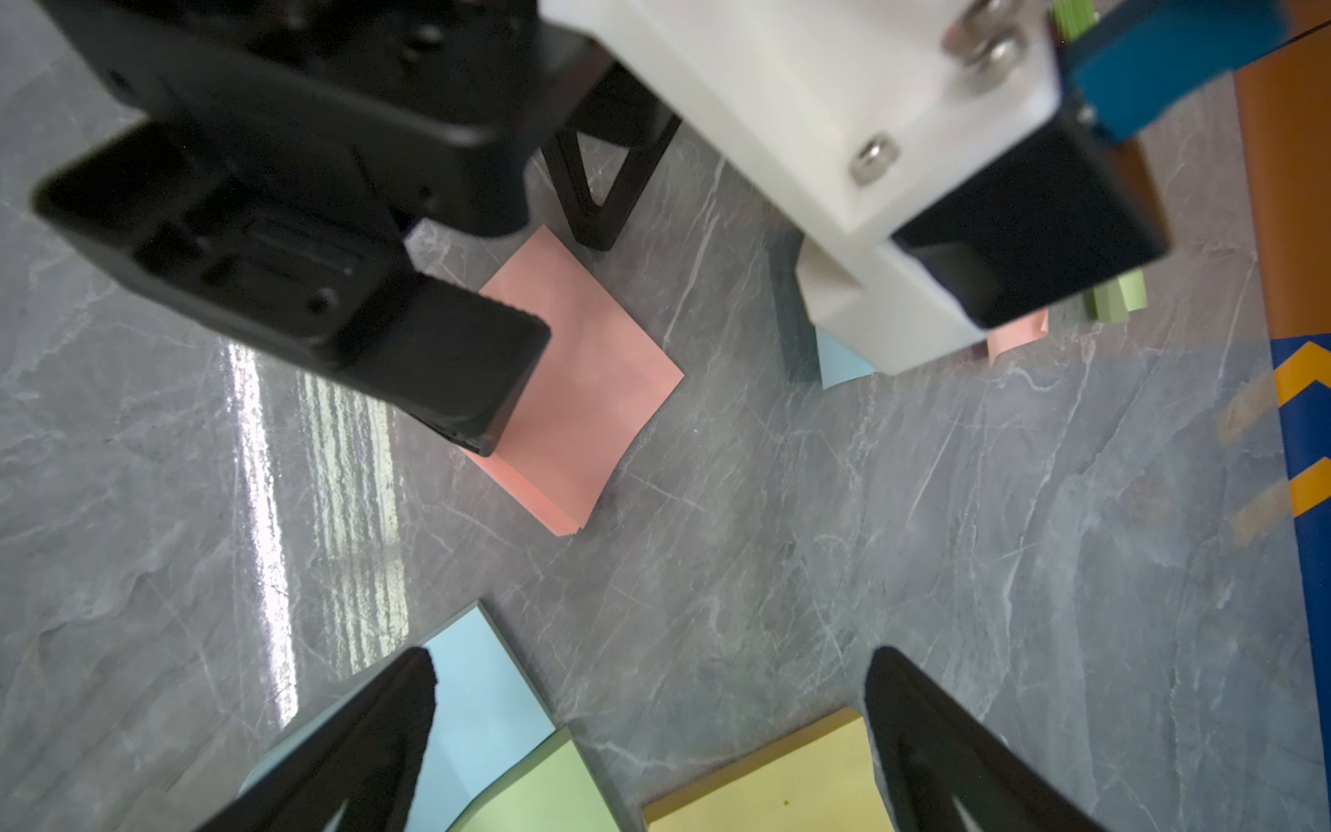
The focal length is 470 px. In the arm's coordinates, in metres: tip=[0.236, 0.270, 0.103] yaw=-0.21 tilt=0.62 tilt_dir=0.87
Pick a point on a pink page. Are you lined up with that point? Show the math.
Pink page: at (603, 379)
Spot straight below the gripper: (578, 563)
Offset right in the image ≈ 0.007 m
Offset up in the image ≈ 0.067 m
Image right, in the arm's axes = (cos(yaw), sin(yaw)) = (cos(-0.21), sin(-0.21)) = (0.978, -0.208)
Image up, in the arm's axes = (-sin(yaw), cos(yaw)) = (0.208, 0.978)
Move = offset right × image right + offset up × image up = 0.007 × (0.978, -0.208) + 0.067 × (0.208, 0.978) = (0.021, 0.064) m
Goal = tip + move = (0.236, 0.270) + (0.021, 0.064) = (0.257, 0.334) m
Length of the move = √(0.021² + 0.064²) = 0.067 m
Lined up (within 0.02 m)? 0.067 ≥ 0.02, so no
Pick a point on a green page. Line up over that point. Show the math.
Green page: at (547, 795)
Spot straight below the gripper: (578, 563)
Offset right in the image ≈ -0.011 m
Offset up in the image ≈ -0.073 m
Image right, in the arm's axes = (cos(yaw), sin(yaw)) = (cos(-0.21), sin(-0.21)) = (0.978, -0.208)
Image up, in the arm's axes = (-sin(yaw), cos(yaw)) = (0.208, 0.978)
Move = offset right × image right + offset up × image up = -0.011 × (0.978, -0.208) + (-0.073) × (0.208, 0.978) = (-0.026, -0.069) m
Goal = tip + move = (0.236, 0.270) + (-0.026, -0.069) = (0.210, 0.201) m
Length of the move = √((-0.026)² + (-0.069)²) = 0.074 m
Lined up before the move (within 0.02 m)? 0.074 ≥ 0.02, so no
